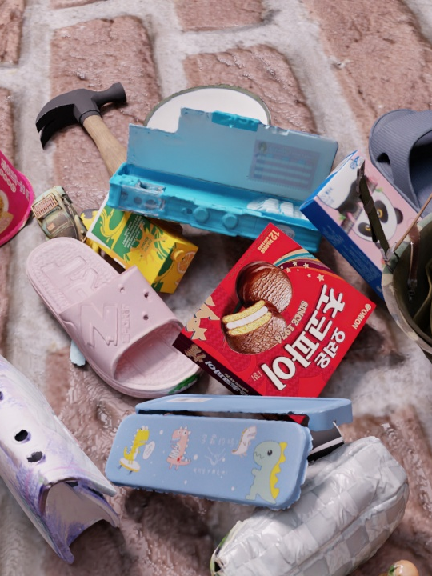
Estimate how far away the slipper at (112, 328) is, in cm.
73.6
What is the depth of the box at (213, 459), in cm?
59.6
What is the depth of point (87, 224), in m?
0.797
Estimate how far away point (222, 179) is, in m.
0.726
